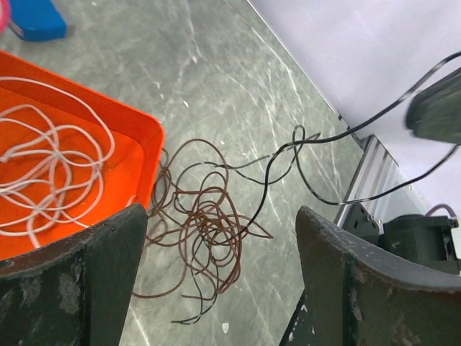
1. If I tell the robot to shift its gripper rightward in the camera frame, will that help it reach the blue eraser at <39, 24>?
No
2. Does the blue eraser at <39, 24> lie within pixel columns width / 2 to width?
No
